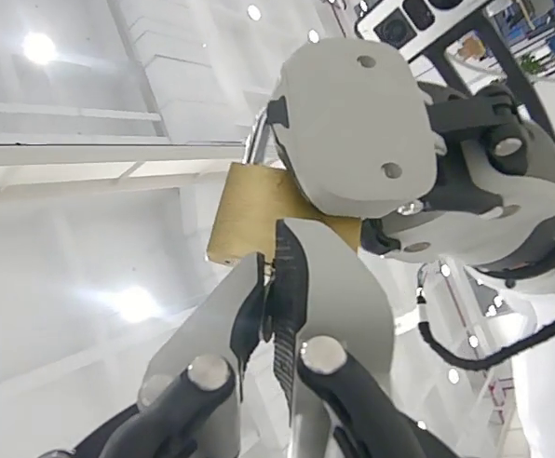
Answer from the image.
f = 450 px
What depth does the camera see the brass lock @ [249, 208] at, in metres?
0.15 meters
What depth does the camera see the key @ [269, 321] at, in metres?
0.13 meters
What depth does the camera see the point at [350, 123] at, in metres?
0.14 meters
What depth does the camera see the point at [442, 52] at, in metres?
0.21 meters
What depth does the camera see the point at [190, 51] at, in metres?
4.05 meters
